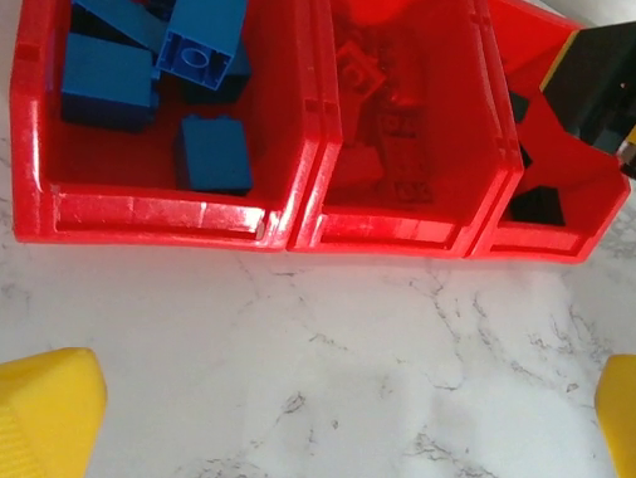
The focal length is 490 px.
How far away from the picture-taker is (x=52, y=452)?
0.276 feet

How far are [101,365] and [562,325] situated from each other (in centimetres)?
32.5

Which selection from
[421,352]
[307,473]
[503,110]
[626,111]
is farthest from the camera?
[421,352]

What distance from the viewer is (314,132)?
0.741 feet

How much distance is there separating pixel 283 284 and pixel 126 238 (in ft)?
0.30

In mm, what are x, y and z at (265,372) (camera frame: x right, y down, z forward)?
(-27, 71, 266)

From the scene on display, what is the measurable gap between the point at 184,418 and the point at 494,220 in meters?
0.21

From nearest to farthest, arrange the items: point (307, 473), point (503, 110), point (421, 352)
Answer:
point (307, 473)
point (503, 110)
point (421, 352)

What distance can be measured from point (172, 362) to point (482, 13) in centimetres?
27.9

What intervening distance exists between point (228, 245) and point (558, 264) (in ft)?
0.94

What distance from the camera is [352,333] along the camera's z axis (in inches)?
11.62

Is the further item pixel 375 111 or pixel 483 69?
pixel 375 111

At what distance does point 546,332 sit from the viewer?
1.202 ft

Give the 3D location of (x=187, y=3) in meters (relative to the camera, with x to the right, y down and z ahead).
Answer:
(-0.061, -0.110, 0.229)

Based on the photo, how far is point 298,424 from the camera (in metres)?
0.27

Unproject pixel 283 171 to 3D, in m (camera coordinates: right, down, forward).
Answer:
(-0.016, -0.033, 0.239)

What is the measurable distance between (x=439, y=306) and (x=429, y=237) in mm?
61

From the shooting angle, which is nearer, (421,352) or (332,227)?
(332,227)

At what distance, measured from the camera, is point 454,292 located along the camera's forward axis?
33.8 centimetres

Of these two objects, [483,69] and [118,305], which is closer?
[118,305]

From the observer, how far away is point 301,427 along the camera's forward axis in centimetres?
26.6

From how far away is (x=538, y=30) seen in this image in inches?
13.99

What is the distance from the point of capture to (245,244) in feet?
0.81
